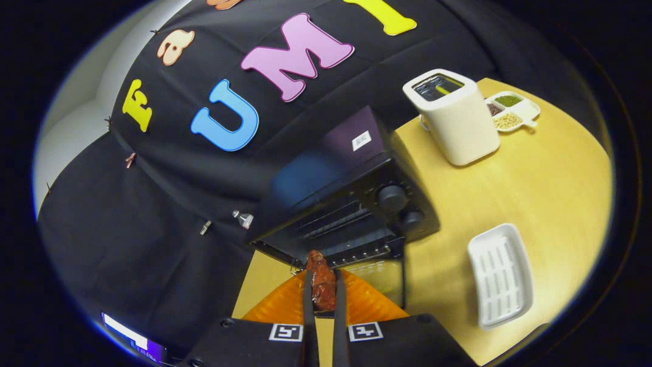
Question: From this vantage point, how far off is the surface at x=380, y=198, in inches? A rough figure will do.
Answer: approx. 9 inches

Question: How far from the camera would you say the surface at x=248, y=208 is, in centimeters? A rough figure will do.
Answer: approx. 103 centimeters

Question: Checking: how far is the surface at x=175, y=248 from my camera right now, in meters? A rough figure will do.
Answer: approx. 0.87 meters

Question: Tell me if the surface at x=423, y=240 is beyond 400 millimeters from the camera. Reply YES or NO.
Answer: NO

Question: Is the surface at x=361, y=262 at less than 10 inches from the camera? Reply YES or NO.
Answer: NO

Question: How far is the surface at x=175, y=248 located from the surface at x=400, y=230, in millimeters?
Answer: approx. 1224 millimeters

